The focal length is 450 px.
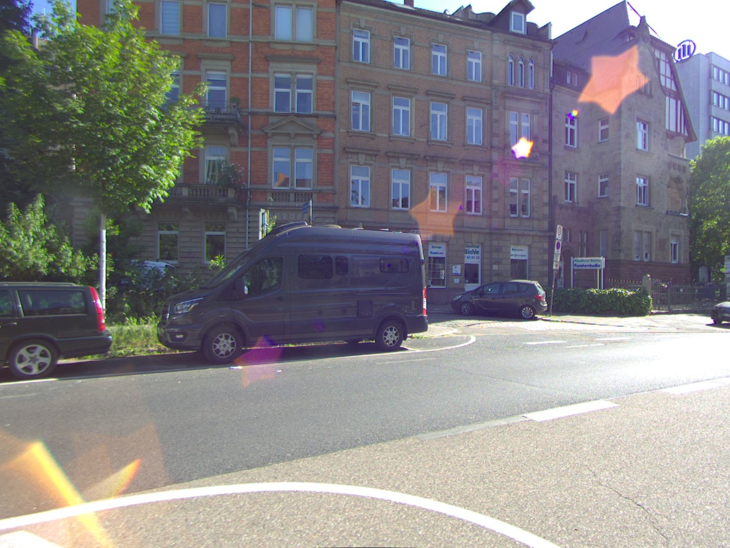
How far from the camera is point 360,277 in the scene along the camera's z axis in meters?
9.91

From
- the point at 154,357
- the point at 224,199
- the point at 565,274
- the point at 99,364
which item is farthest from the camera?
the point at 565,274

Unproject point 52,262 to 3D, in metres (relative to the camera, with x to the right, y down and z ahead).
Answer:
(-8.90, -0.31, 12.88)

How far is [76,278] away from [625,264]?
29.5 metres

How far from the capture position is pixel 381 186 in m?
24.6

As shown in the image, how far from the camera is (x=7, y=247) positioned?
1121 centimetres

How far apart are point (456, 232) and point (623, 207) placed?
11.8 meters

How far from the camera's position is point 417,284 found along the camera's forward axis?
10.6 m

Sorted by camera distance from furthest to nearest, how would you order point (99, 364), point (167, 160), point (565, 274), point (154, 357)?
1. point (565, 274)
2. point (167, 160)
3. point (154, 357)
4. point (99, 364)

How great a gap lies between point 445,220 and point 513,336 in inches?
517

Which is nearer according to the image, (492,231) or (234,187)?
(234,187)

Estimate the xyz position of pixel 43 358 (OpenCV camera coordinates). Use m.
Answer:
(-5.00, 1.26, 7.04)

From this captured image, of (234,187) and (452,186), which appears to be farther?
(452,186)

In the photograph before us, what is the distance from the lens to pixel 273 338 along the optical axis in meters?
8.91

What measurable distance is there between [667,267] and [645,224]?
12.7ft

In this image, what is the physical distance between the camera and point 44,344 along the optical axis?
23.3ft

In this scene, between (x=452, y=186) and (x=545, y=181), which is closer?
(x=452, y=186)

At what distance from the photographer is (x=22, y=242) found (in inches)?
464

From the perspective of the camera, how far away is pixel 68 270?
13097 millimetres

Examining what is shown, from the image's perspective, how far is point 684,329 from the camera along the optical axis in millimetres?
17116

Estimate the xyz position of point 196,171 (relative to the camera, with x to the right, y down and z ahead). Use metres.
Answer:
(-8.64, -5.08, 23.26)

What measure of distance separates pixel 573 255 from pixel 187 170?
23.5m

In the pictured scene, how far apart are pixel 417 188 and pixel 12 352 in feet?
69.1
